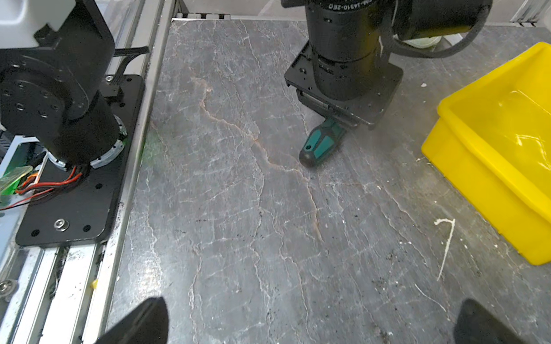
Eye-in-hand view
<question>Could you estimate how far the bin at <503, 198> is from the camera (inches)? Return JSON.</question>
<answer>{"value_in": 10.5}</answer>
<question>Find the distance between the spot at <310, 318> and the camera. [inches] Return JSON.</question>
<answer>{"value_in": 10.6}</answer>
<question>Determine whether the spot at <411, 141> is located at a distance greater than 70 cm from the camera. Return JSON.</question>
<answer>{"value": false}</answer>
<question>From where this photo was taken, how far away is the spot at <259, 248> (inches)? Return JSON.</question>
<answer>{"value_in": 11.8}</answer>
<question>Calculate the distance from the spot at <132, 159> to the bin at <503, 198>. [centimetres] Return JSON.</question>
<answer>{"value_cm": 38.7}</answer>
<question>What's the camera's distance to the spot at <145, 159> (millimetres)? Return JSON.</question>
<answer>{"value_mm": 351}</answer>
